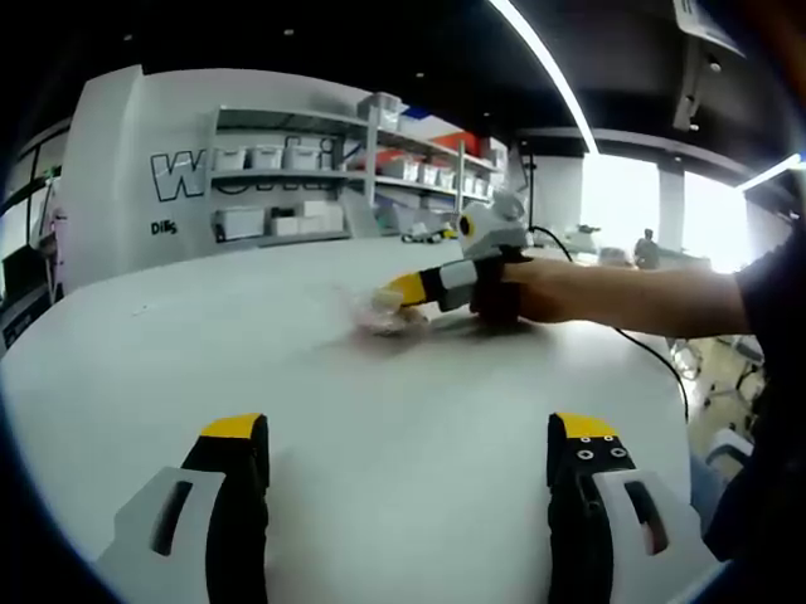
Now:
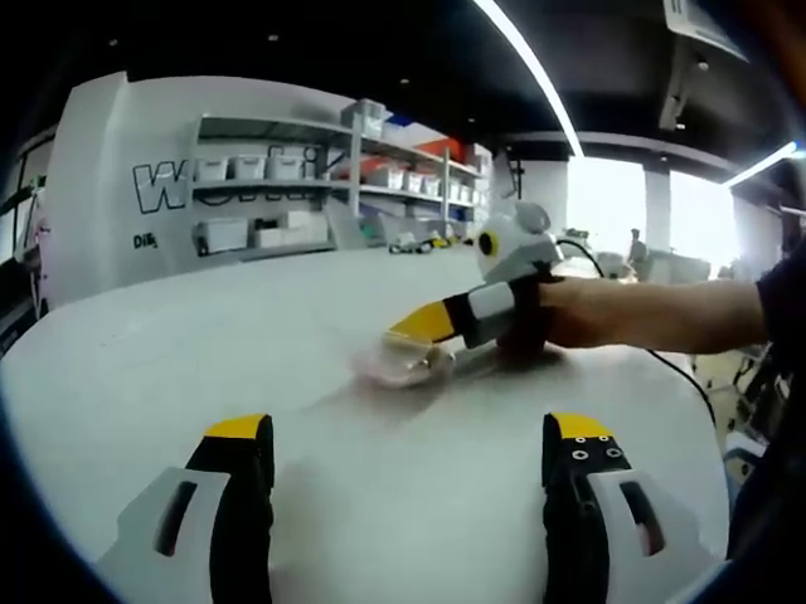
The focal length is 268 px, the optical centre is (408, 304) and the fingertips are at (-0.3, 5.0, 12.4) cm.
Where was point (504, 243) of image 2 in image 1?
[479, 227]
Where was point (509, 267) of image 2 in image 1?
[480, 248]
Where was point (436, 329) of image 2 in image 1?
[412, 294]
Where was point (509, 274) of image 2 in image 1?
[478, 254]
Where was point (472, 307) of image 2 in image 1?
[442, 279]
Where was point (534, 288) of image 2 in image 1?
[500, 267]
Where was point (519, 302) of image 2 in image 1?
[481, 277]
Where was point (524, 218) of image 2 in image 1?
[501, 207]
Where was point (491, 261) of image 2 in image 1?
[468, 241]
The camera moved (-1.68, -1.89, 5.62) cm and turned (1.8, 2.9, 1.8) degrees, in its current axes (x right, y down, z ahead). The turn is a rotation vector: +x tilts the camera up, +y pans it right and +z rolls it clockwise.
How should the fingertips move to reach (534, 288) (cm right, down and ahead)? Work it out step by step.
In image 1: (500, 267)
Lens distortion: small
Without the rotation = (500, 267) rotated by (-1.8, -2.9, -1.8) degrees = (484, 273)
Shift in x = 484 - 534 = -50 px
Pixels from centre = 484 - 408 = 76 px
Depth = (focal length * move right - pixels from centre * move ahead) / shift = (268 * (-1.68) - 76 * 5.62) / (-50) = (-450.24 - 427.12) / (-50) = -877.36 / (-50) = 17.5 cm
Right of the camera ≈ 8.9 cm
Down from the camera ≈ -1.1 cm
From the fingertips = (right, down, depth) - fingertips = (8.9, -1.1, 17.5) - (-0.3, 5.0, 12.4) = (9.2, -6.1, 5.1) cm
Would closing now pinch that exact spot? no
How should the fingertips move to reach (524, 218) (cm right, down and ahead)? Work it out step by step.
In image 1: (501, 207)
Lens distortion: small
Without the rotation = (501, 207) rotated by (-1.8, -2.9, -1.8) degrees = (482, 215)
Shift in x = 482 - 524 = -42 px
Pixels from centre = 482 - 408 = 74 px
Depth = (focal length * move right - pixels from centre * move ahead) / shift = (268 * (-1.68) - 74 * 5.62) / (-42) = (-450.24 - 415.88) / (-42) = -866.12 / (-42) = 20.6 cm
Right of the camera ≈ 9.9 cm
Down from the camera ≈ -7.4 cm
From the fingertips = (right, down, depth) - fingertips = (9.9, -7.4, 20.6) - (-0.3, 5.0, 12.4) = (10.2, -12.4, 8.2) cm
Would closing now pinch that exact spot? no
